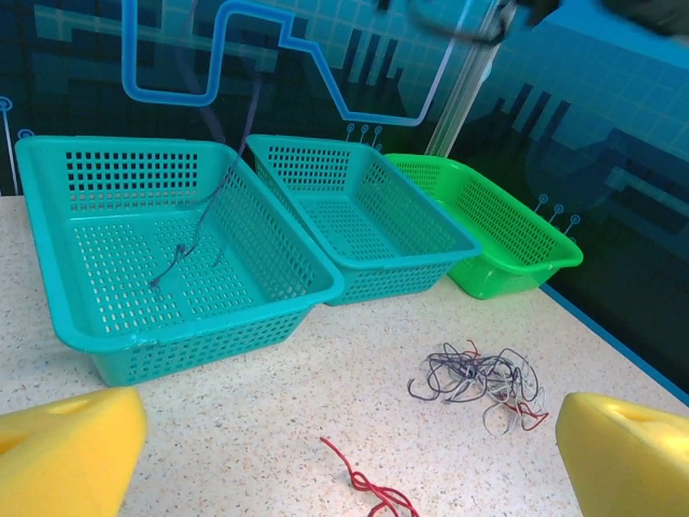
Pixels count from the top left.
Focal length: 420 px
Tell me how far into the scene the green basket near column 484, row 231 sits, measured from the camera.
Around 890 millimeters
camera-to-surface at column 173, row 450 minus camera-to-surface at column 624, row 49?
Around -326 millimeters
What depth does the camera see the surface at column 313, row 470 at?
Around 382 millimeters
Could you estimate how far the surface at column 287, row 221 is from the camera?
Around 509 millimeters
